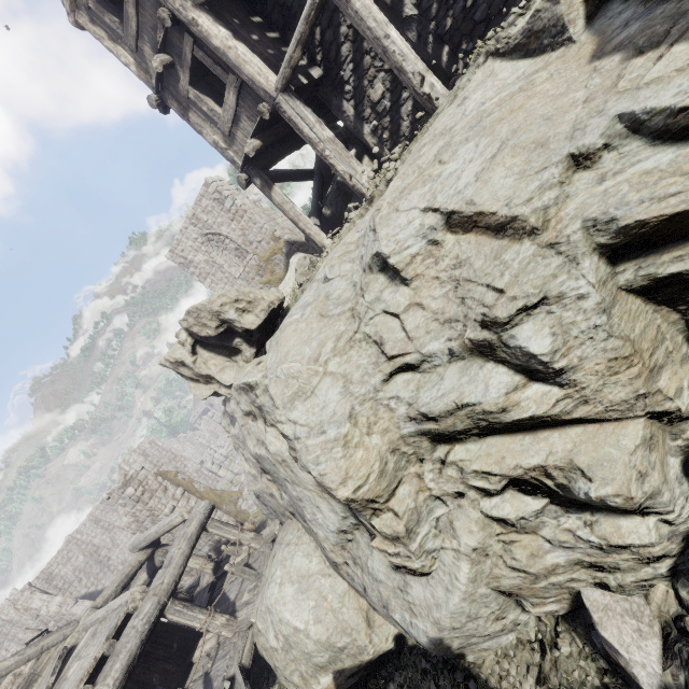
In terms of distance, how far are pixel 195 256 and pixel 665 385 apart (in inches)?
933

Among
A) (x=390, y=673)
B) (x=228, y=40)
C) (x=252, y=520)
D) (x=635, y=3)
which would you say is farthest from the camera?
(x=252, y=520)

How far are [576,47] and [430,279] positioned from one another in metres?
3.10

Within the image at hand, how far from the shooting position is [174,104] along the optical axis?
905 centimetres

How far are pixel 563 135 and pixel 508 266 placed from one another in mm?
1376

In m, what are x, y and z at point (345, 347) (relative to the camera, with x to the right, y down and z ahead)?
(0.01, 0.04, 5.45)

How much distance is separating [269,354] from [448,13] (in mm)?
8191

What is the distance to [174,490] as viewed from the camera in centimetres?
1588

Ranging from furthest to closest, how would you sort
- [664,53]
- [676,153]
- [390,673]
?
[390,673]
[664,53]
[676,153]

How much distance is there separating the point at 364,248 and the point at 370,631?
7160 millimetres

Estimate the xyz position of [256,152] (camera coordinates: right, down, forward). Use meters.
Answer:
(-2.22, -4.86, 8.72)

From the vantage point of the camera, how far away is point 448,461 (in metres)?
4.64

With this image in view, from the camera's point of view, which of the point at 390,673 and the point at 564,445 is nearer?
the point at 564,445

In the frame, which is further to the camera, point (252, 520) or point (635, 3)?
point (252, 520)

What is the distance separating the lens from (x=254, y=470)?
1112 cm

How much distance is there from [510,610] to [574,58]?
717 centimetres

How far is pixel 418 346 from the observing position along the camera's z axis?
4469mm

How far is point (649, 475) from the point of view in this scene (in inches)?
135

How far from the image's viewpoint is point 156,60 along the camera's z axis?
26.6ft

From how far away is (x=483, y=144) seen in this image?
422 cm

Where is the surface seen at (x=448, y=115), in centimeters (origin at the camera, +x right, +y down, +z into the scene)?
(155, -342, 515)

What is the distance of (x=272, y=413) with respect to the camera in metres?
6.74

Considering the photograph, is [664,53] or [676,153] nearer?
[676,153]
